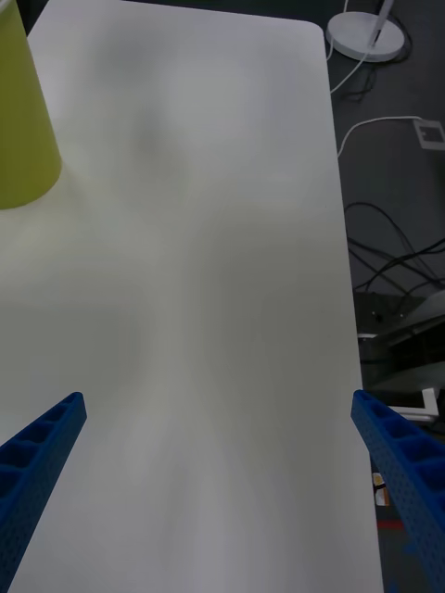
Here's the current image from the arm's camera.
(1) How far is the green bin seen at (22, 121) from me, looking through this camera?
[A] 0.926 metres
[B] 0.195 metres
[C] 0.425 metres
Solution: C
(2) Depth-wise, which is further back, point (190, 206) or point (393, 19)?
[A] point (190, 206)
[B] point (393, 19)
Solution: B
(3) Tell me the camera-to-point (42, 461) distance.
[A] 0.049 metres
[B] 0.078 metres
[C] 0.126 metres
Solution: C
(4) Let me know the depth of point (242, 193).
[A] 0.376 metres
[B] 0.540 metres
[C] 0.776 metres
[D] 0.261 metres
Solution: B
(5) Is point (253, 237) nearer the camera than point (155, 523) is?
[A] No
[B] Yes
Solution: A
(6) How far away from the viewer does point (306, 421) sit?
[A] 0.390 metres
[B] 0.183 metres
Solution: A
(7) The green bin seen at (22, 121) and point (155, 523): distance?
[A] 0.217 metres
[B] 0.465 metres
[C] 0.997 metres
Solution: B
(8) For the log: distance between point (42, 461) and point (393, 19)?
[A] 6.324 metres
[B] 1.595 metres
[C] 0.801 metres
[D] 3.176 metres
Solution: D
